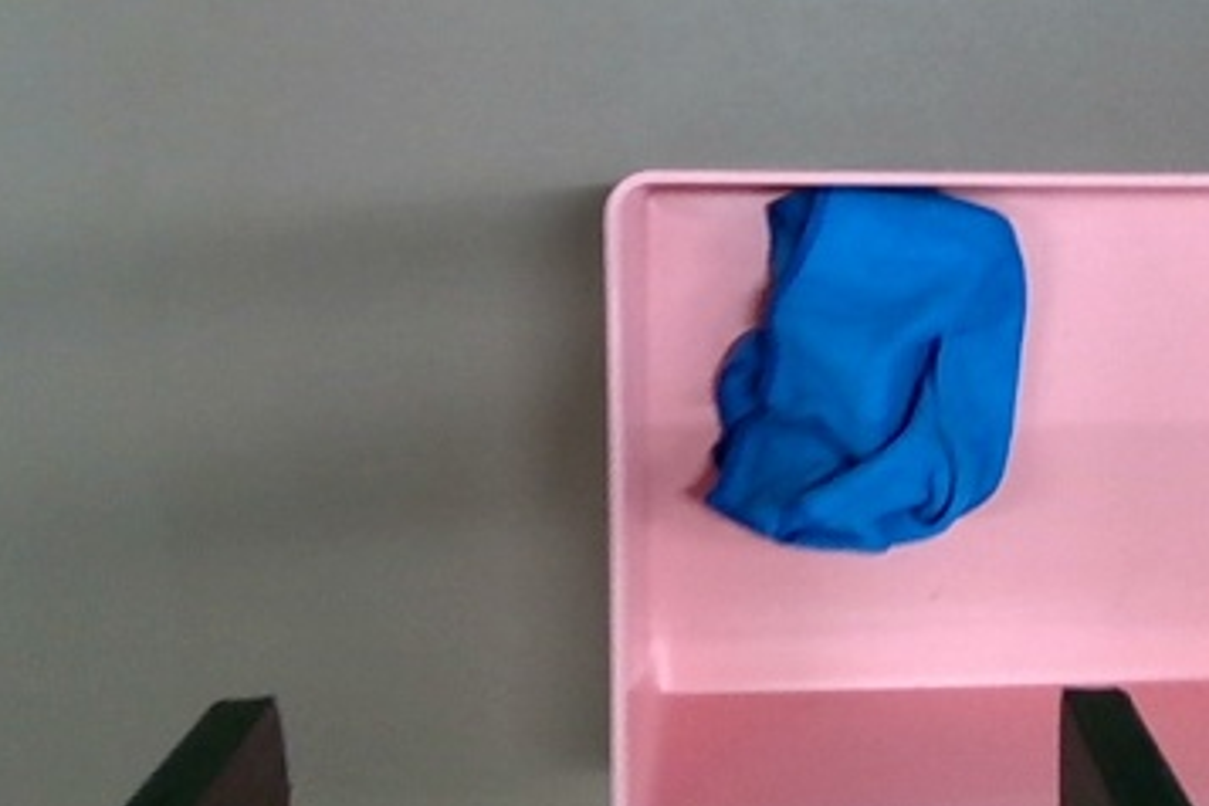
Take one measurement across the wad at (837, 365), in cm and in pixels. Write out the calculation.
True size ≈ 11.7 cm
Edges: (730, 353), (1016, 385)
Size in the image = √((1016 - 730)² + (385 - 353)²) = 288 px
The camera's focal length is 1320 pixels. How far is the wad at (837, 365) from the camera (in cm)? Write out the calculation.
Distance = focal length × true size / size in the image = 1320 × 11.7 / 288 = 53.6 cm
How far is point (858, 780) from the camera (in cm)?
50.6
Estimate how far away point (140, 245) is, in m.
0.525
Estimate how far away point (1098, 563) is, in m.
0.569
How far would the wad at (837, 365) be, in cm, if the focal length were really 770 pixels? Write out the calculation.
Distance = focal length × true size / size in the image = 770 × 11.7 / 288 = 31.3 cm
